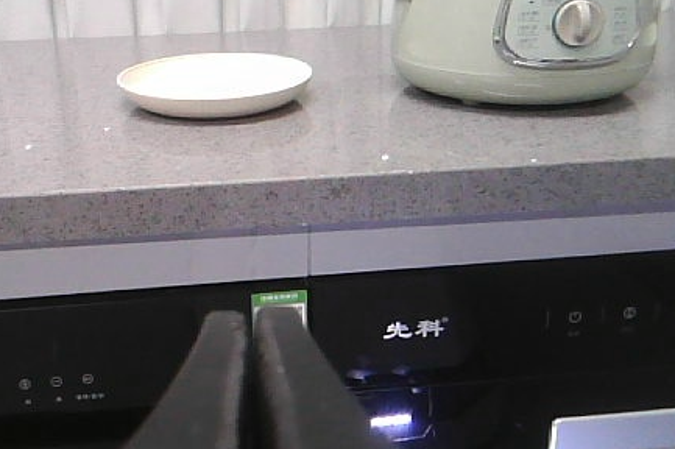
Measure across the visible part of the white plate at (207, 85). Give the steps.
Physical span ≈ 18.9 cm
Opposite edges: (119, 85), (304, 85)
Span in the image = 304 − 119 = 185 px
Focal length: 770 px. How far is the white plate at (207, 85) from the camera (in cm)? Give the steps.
Depth = focal length × physical span / span in the image = 770 × 18.9 / 185 = 78.7 cm
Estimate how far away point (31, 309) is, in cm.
60.4
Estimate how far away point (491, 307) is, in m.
0.643
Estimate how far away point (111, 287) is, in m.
0.604
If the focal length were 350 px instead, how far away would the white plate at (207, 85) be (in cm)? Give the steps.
Depth = focal length × physical span / span in the image = 350 × 18.9 / 185 = 35.8 cm
